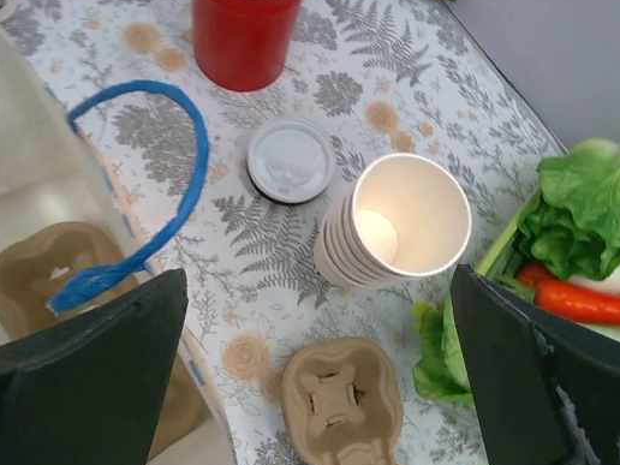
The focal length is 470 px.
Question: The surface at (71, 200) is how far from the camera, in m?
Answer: Approx. 0.470m

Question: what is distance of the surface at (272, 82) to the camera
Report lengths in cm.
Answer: Approx. 54.0cm

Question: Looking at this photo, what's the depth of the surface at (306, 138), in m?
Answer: Approx. 0.504m

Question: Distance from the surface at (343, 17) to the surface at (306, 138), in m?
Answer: Approx. 0.194m

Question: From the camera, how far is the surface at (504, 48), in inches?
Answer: Approx. 23.9in

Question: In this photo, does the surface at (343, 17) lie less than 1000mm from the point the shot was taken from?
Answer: Yes

